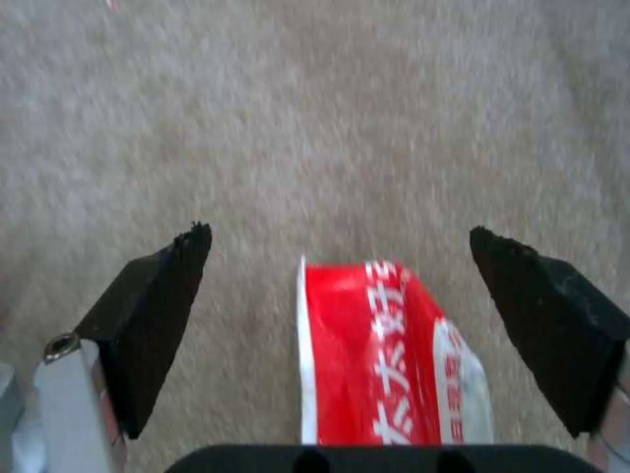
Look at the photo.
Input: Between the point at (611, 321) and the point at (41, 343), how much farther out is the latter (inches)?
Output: about 3.9 inches
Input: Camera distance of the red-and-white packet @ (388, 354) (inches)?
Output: about 6.3 inches
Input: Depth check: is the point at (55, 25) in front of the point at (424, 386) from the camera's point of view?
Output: no
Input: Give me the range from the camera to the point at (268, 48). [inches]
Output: about 10.9 inches
